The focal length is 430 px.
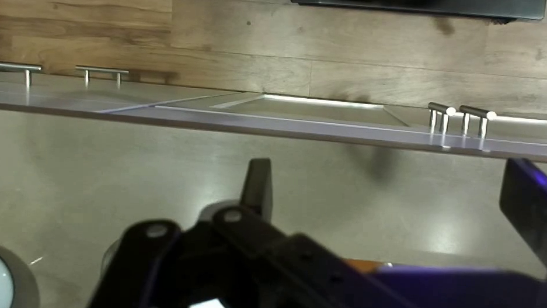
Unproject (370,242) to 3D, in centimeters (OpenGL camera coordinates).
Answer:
(7.9, -7.2, -34.7)

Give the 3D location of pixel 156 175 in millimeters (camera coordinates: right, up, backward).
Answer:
(-96, -17, -368)

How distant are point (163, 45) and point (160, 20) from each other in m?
0.08

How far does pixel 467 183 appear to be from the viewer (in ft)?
1.07

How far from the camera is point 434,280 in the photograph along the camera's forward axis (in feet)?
0.31

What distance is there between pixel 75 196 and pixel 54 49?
4.176 feet

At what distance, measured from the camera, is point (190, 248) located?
11.6 centimetres

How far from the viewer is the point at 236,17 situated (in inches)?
53.32

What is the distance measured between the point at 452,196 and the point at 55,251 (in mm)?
341

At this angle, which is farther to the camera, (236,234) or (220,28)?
(220,28)

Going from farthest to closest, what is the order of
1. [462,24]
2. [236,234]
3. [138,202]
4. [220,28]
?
[220,28], [462,24], [138,202], [236,234]

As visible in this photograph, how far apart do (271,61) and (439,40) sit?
527 mm

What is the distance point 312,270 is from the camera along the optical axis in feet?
0.29

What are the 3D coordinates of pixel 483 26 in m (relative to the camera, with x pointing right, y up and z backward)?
(0.635, 0.386, -1.237)

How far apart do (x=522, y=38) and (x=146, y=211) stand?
4.173ft

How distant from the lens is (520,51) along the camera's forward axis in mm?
1233

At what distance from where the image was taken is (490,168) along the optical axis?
12.63 inches

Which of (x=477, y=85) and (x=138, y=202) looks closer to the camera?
(x=138, y=202)

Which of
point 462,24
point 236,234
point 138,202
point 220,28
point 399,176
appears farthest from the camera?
point 220,28

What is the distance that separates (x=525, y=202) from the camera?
0.461ft

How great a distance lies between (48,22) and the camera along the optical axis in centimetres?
145.1

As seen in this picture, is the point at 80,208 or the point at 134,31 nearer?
the point at 80,208

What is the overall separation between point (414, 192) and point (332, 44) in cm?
105.8
